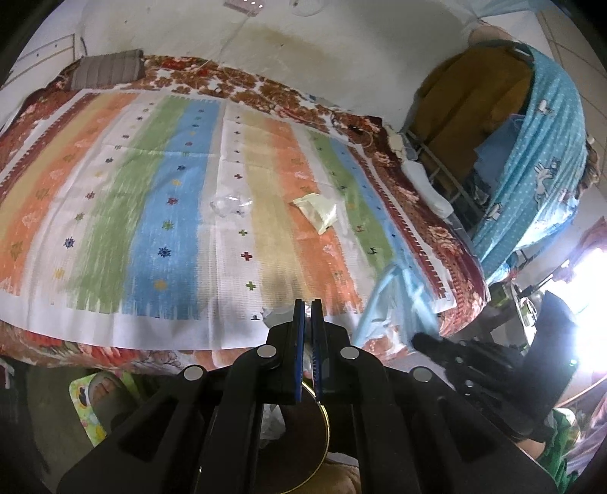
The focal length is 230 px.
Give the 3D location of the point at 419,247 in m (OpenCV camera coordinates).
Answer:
(0.379, -0.014, 0.729)

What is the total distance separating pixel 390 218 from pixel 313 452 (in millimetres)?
720

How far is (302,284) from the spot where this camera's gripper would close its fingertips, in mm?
294

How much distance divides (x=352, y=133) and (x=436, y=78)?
0.704m

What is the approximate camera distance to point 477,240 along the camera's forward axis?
87.3 centimetres

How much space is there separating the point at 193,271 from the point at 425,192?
1.087 meters

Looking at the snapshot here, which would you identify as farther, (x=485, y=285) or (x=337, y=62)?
(x=337, y=62)

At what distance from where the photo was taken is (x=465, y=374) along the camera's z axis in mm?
137

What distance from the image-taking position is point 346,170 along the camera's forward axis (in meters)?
0.834

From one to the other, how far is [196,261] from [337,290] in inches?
10.43

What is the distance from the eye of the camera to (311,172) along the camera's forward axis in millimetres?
697

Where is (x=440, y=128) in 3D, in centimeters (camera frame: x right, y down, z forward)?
(77.2, -71.2, 105.8)

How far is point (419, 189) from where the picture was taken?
3.470 feet

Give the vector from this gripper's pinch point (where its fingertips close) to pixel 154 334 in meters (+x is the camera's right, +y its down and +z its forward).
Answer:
(-0.206, 0.077, 0.122)

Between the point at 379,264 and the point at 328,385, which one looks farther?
the point at 379,264

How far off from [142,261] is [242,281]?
0.170m

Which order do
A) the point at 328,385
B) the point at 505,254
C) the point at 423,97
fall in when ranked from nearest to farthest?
the point at 328,385
the point at 505,254
the point at 423,97

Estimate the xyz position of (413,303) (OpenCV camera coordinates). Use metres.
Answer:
(0.088, 0.043, 0.176)

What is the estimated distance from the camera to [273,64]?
35.54 inches

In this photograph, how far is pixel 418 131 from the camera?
1209 millimetres

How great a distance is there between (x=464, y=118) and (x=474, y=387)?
4.315 feet

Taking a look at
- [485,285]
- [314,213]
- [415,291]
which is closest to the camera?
[415,291]

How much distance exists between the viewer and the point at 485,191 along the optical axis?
82.6 cm

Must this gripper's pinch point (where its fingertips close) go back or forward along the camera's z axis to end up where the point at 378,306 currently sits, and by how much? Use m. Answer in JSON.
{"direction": "forward", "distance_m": 0.049}

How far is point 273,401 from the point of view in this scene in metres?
0.062

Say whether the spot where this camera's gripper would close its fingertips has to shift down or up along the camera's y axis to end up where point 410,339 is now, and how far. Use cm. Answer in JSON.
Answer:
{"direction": "down", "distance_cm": 4.6}

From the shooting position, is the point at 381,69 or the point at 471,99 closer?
the point at 471,99
